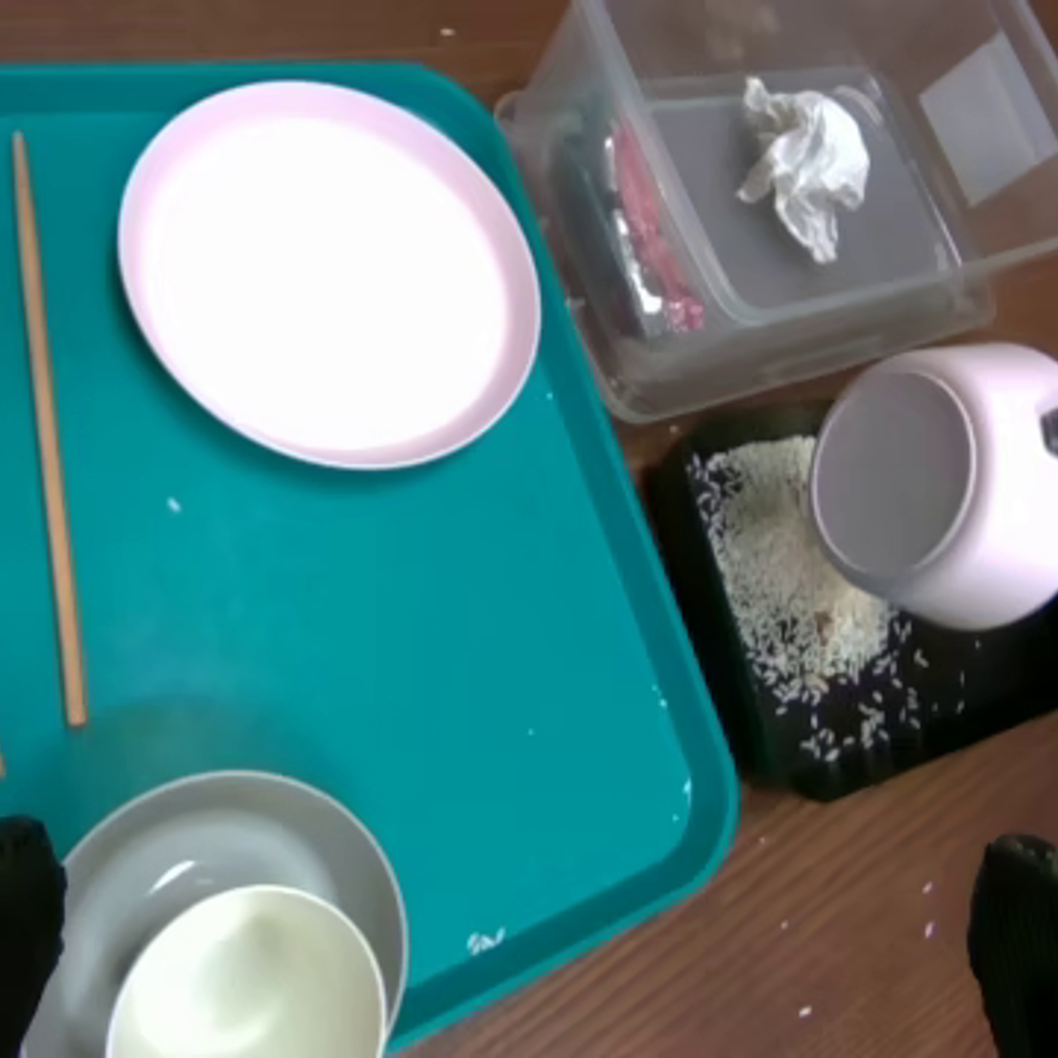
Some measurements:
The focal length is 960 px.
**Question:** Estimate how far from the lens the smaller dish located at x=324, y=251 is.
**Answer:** 43.0cm

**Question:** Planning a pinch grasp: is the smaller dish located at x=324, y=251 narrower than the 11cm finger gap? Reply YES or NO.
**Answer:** NO

